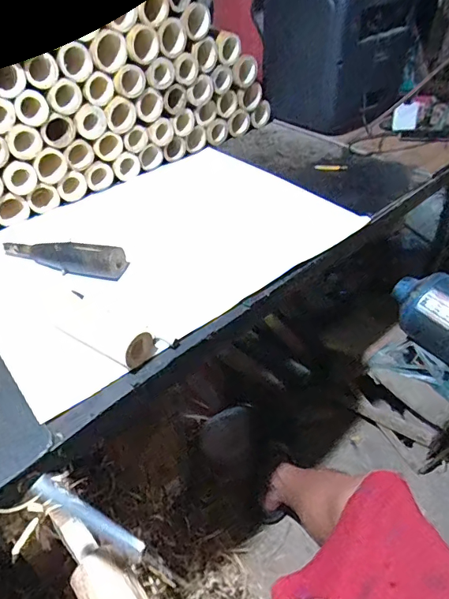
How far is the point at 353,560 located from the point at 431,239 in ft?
3.694

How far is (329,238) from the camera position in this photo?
32.26 inches

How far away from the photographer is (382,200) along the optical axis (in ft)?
2.833

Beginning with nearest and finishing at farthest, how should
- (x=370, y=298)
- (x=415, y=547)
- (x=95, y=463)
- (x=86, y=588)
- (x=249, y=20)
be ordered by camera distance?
(x=86, y=588) → (x=415, y=547) → (x=95, y=463) → (x=249, y=20) → (x=370, y=298)

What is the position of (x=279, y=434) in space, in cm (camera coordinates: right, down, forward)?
(14.0, 34.4, 114.3)

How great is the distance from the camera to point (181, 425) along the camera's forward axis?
104.3cm

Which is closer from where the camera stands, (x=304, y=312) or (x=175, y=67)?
(x=175, y=67)

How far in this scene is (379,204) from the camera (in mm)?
875

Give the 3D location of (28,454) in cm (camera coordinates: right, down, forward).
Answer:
(-21.2, 16.6, 47.2)

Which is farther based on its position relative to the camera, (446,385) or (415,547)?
(446,385)

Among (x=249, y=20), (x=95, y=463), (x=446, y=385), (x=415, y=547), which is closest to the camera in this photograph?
(x=415, y=547)

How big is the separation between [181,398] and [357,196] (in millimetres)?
614

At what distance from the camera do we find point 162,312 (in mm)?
940

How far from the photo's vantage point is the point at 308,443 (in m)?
1.136

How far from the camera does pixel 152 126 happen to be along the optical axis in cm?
91.7

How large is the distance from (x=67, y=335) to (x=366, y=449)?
0.760 metres

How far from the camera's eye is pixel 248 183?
910 millimetres

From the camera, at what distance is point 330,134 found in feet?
3.337

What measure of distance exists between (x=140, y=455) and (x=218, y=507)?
25.6cm

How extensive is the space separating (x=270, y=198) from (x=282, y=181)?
40 millimetres

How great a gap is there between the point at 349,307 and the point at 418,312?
396 mm

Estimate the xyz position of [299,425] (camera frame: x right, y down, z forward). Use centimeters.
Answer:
(19.3, 32.5, 115.6)

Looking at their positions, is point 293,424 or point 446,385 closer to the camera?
point 446,385
